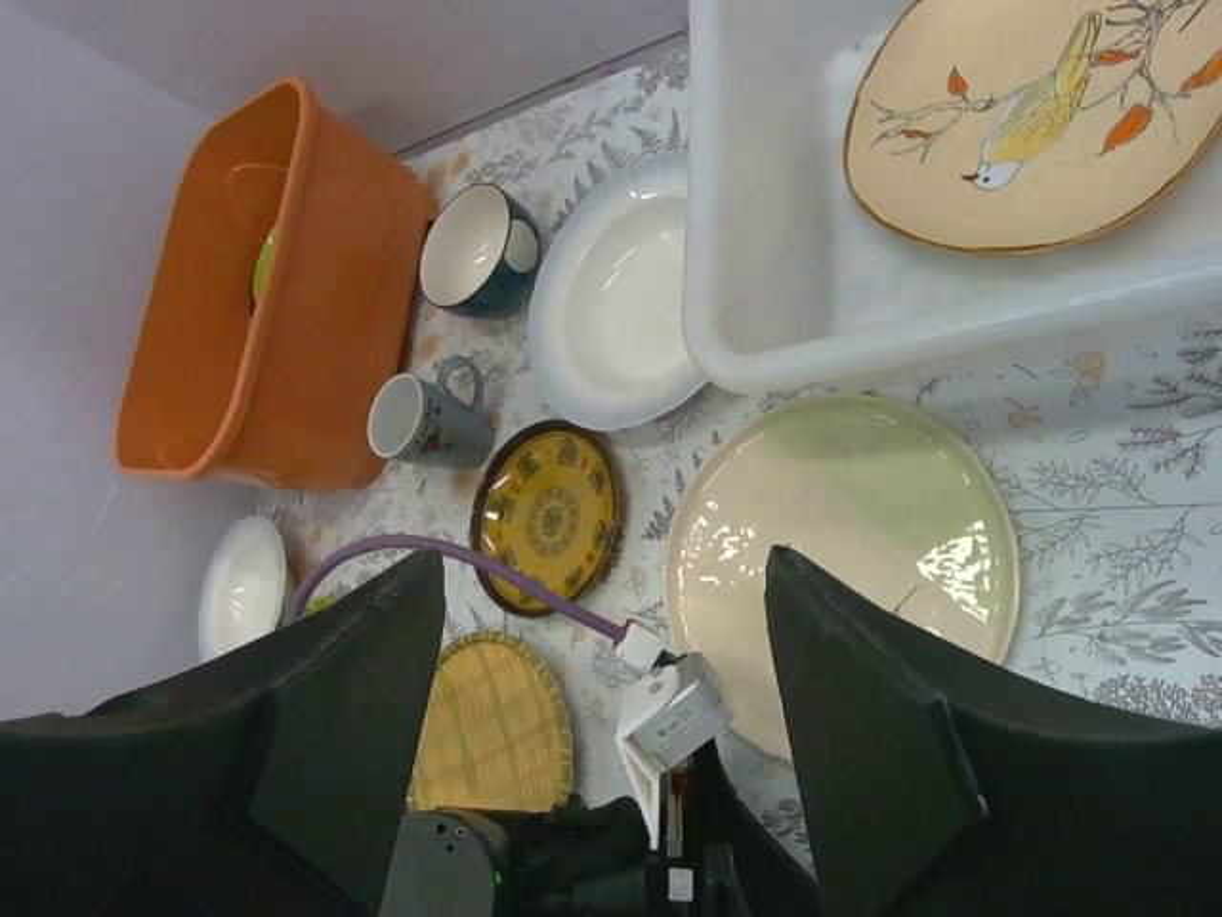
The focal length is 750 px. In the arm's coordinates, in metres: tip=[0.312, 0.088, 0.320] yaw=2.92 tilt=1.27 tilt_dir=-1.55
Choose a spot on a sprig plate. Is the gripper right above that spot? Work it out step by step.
Sprig plate: at (1022, 115)
Going straight down, the gripper lands at: (983, 653)
Error right in the picture ≈ 0.067 m
Error up in the picture ≈ 0.283 m
Picture right, in the arm's axes = (cos(yaw), sin(yaw)) = (cos(2.92), sin(2.92)) = (-0.976, 0.220)
Picture up, in the arm's axes = (-sin(yaw), cos(yaw)) = (-0.220, -0.976)
Move = error right × picture right + error up × picture up = 0.067 × (-0.976, 0.220) + 0.283 × (-0.220, -0.976) = (-0.128, -0.261) m
Target = tip + move = (0.312, 0.088) + (-0.128, -0.261) = (0.184, -0.173) m
Length of the move = √((-0.128)² + (-0.261)²) = 0.291 m
Lined up (within 0.02 m)? 0.291 ≥ 0.02, so no
